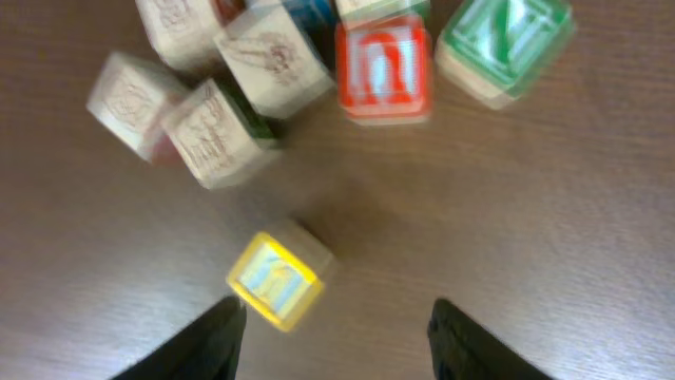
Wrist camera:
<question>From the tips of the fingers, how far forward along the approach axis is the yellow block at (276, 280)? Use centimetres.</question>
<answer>Approximately 4.0 cm.</answer>
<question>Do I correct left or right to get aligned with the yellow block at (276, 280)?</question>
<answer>Left, judging by the image.</answer>
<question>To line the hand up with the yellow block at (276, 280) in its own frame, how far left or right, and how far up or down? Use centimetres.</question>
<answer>It's 2.4 cm left and 2.1 cm down in the gripper's frame.</answer>
